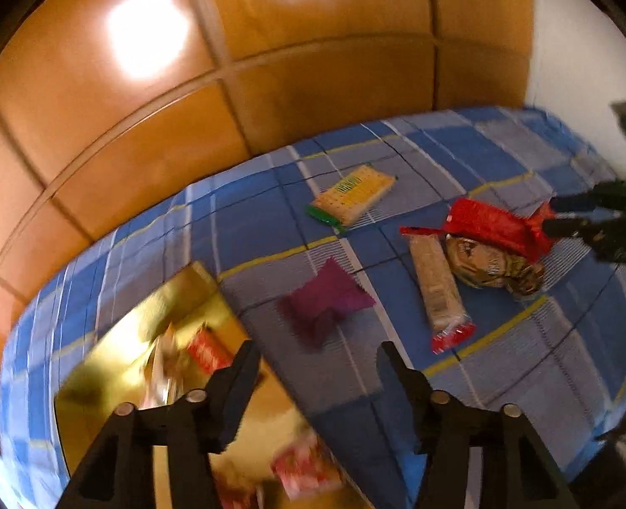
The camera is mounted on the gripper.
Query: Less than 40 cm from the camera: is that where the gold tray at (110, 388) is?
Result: yes
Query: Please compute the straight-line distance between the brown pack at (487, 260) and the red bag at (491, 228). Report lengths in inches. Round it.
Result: About 3 in, straight-line.
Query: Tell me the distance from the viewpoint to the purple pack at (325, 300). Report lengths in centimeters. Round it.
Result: Close to 19 cm.
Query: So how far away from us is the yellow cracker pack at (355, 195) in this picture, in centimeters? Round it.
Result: That's 28 cm.
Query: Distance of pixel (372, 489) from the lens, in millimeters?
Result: 121 mm from the camera.
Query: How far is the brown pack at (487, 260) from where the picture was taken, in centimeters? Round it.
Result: 18 cm or so.
